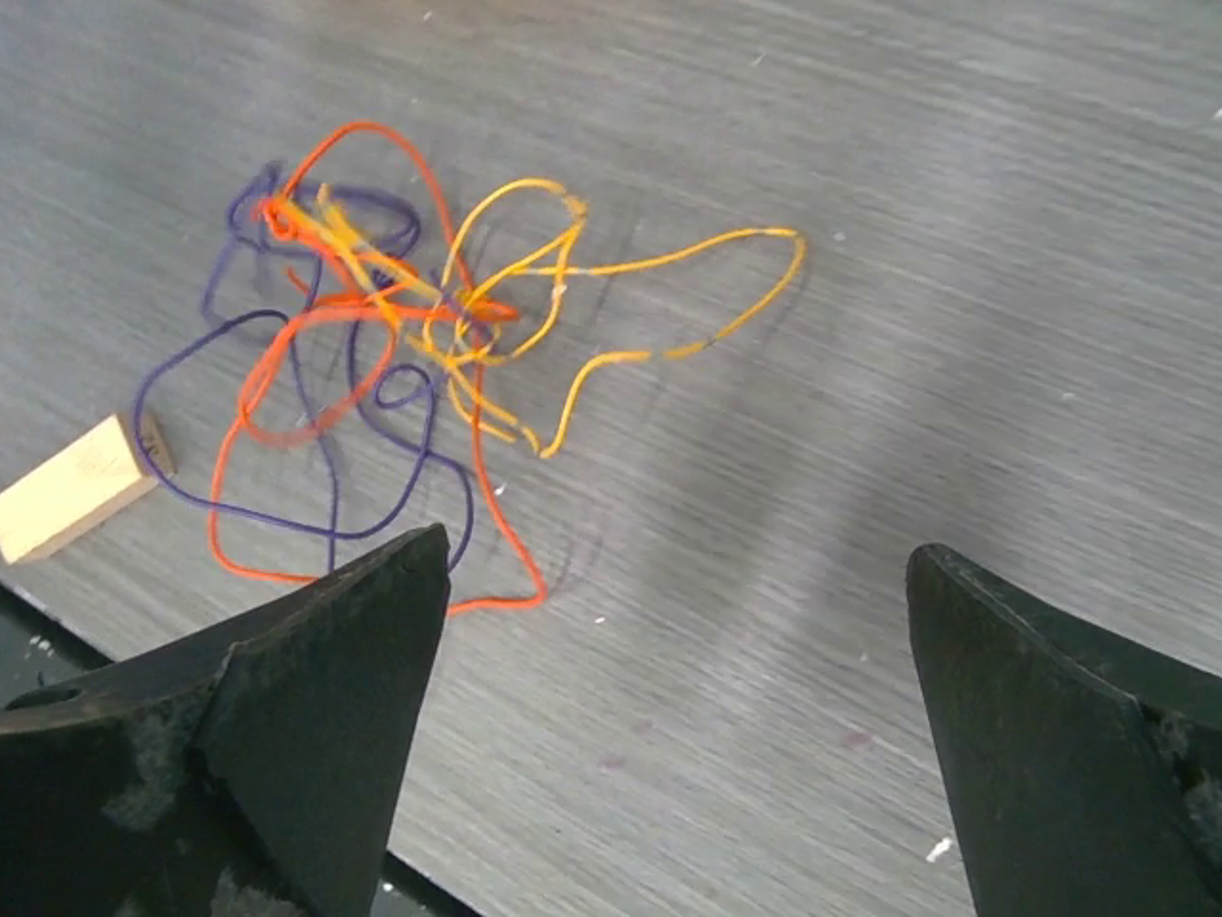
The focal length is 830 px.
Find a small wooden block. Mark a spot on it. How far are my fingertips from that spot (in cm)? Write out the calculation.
Where the fingertips would meet: at (673, 555), depth: about 14.9 cm
Small wooden block: at (92, 478), depth: about 28.4 cm
Ahead = object depth - fingertip depth = 28.4 - 14.9 = 13.5 cm
Right of the fingertips: about -20.5 cm
Down from the fingertips: about -1.1 cm
Total distance = sqrt(ahead^2 + right^2 + down^2) = sqrt(13.5^2 + (-20.5)^2 + (-1.1)^2) = 24.6 cm
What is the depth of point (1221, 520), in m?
0.19
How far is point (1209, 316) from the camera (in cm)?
19.2
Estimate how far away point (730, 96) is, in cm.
22.4
